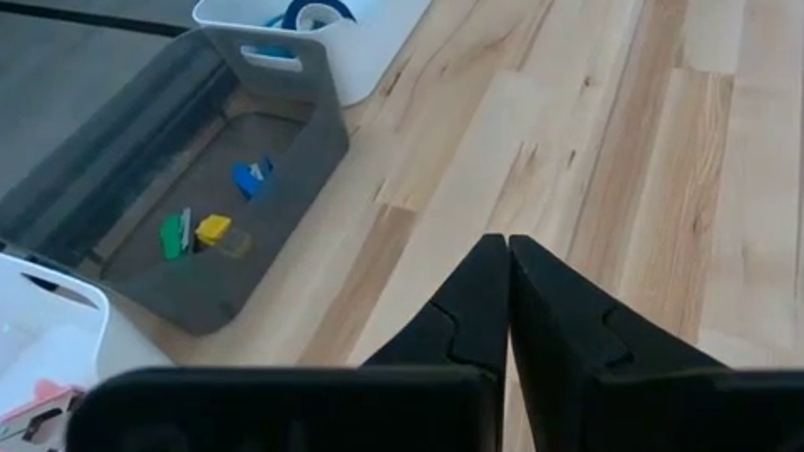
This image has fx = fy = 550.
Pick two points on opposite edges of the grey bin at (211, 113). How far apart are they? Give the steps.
Physical size ≈ 16.2 cm
Edge pixels: (104, 105), (292, 231)
Apparent size = sqrt((292 - 104)^2 + (231 - 105)^2) = 226 px
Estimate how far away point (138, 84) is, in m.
0.393
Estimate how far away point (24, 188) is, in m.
0.330
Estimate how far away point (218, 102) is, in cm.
45.2
